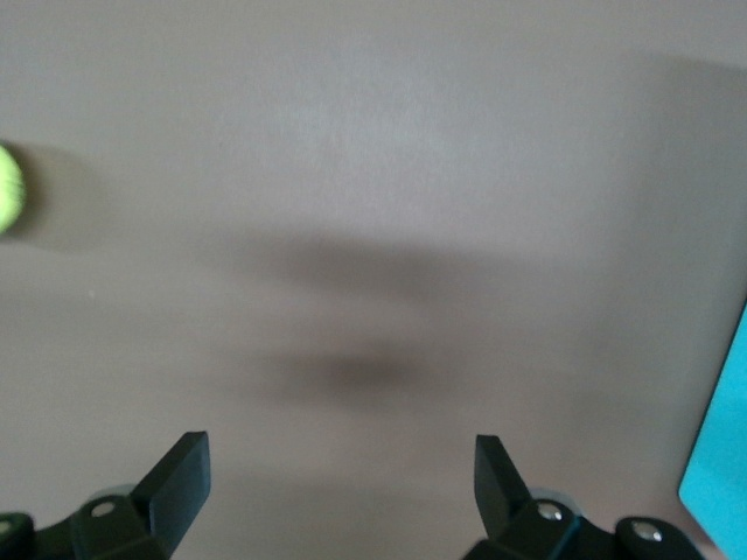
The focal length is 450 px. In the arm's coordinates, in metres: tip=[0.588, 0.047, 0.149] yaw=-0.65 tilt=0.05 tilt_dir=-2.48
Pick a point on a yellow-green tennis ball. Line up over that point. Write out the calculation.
Yellow-green tennis ball: at (12, 177)
Spot straight below the gripper: (361, 333)
Offset right in the image ≈ -0.223 m
Offset up in the image ≈ 0.108 m
Image right, in the arm's axes = (cos(yaw), sin(yaw)) = (cos(-0.65), sin(-0.65)) = (0.796, -0.605)
Image up, in the arm's axes = (-sin(yaw), cos(yaw)) = (0.605, 0.796)
Move = offset right × image right + offset up × image up = -0.223 × (0.796, -0.605) + 0.108 × (0.605, 0.796) = (-0.112, 0.221) m
New position = tip + move = (0.588, 0.047) + (-0.112, 0.221) = (0.476, 0.268) m
Length of the move = √((-0.112)² + 0.221²) = 0.248 m
Already lined up (within 0.02 m)? 0.248 ≥ 0.02, so no
